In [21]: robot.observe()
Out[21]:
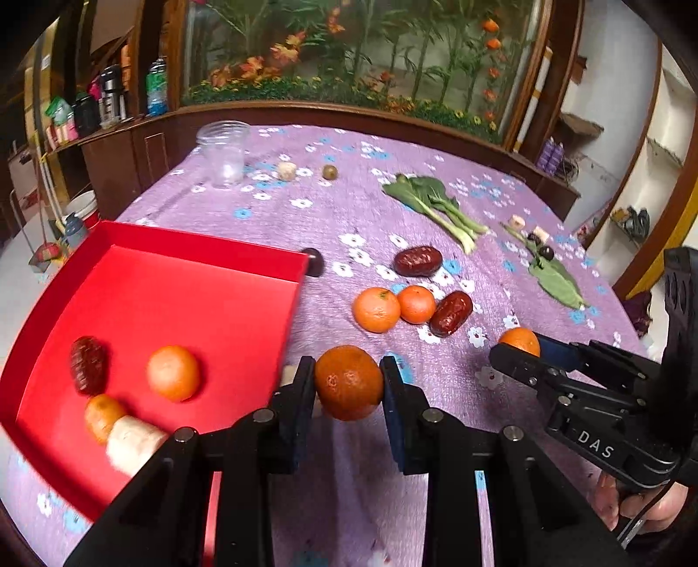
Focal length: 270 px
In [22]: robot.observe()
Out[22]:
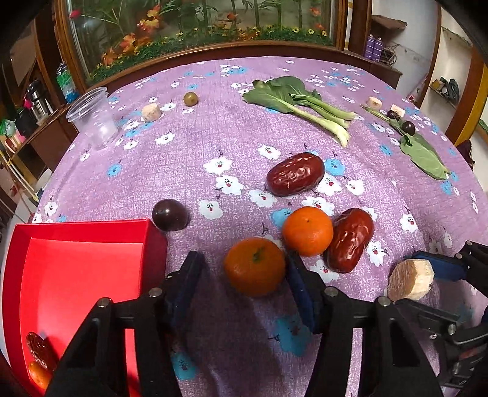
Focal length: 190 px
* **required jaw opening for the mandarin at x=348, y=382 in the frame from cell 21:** 1 inch
